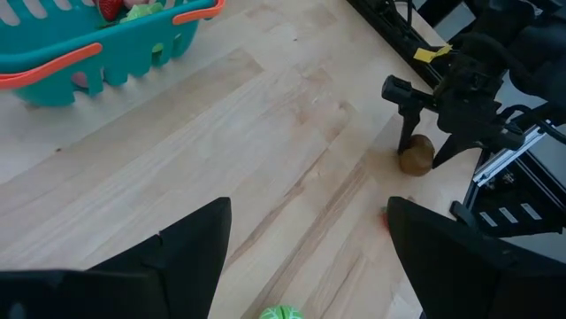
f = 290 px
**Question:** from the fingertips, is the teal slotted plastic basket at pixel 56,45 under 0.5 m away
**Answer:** yep

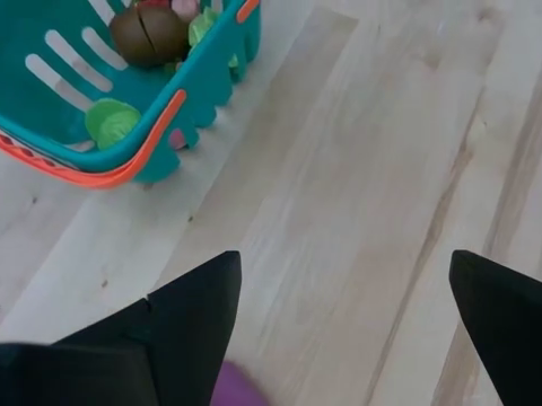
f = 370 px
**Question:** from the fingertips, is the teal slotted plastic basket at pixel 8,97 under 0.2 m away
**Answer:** nope

